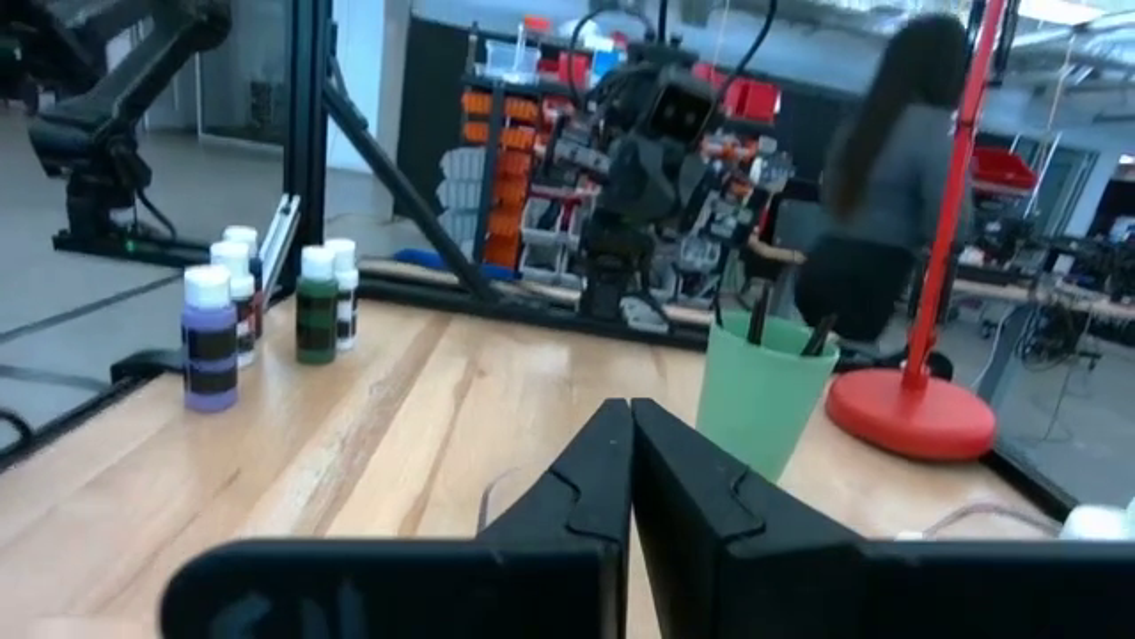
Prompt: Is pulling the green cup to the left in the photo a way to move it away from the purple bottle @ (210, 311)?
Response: no

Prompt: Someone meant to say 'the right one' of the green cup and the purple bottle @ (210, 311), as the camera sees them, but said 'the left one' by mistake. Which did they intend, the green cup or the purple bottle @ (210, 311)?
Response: the green cup

